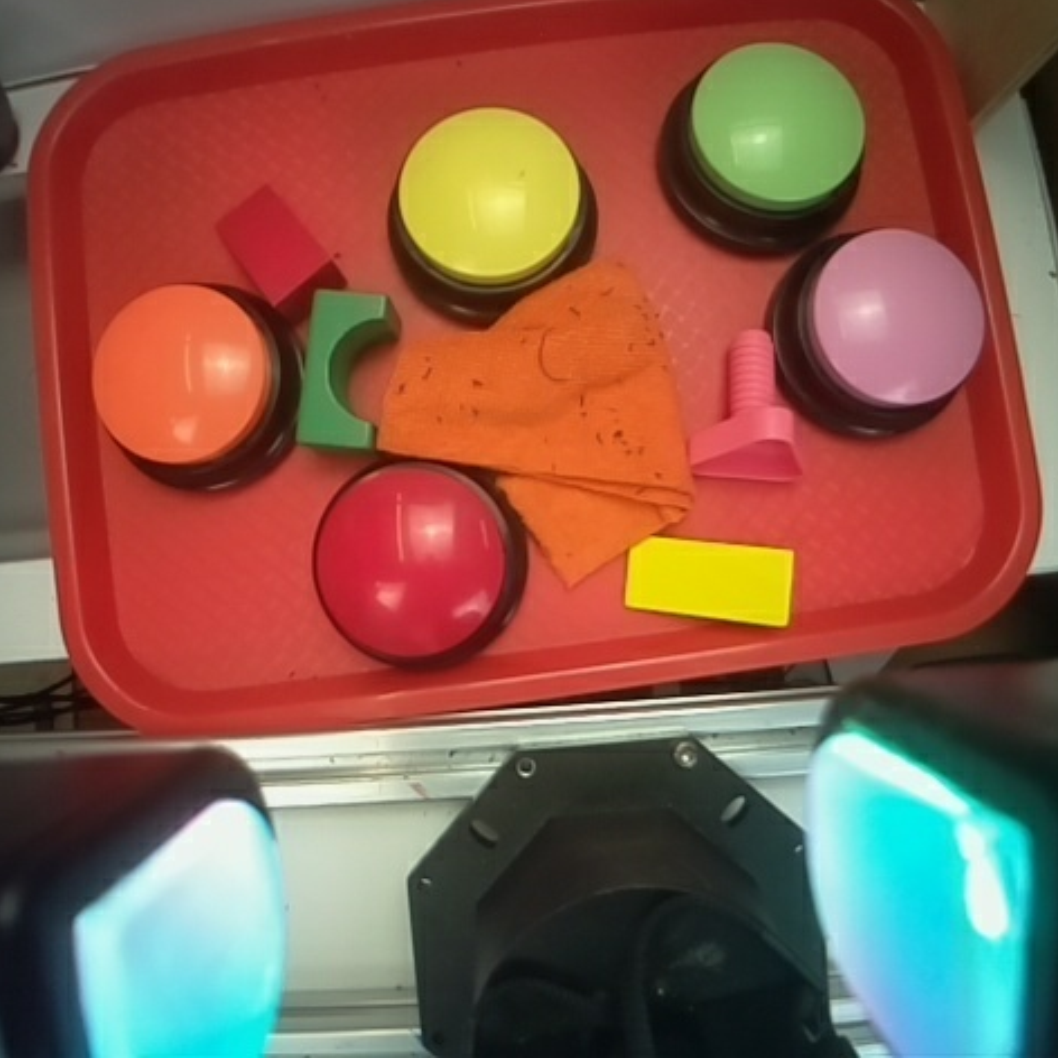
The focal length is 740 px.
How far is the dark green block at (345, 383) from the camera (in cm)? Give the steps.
Real span: about 6.0 cm
Opposite edges: (337, 448), (358, 293)
Span in pixels = sqrt((358 - 337)^2 + (448 - 293)^2) = 156 px
Distance from the camera = focal length * real span / span in pixels = 740 * 6.0 / 156 = 28.5 cm
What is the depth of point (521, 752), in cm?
28.2
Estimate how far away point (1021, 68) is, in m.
0.29
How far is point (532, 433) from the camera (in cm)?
29.1
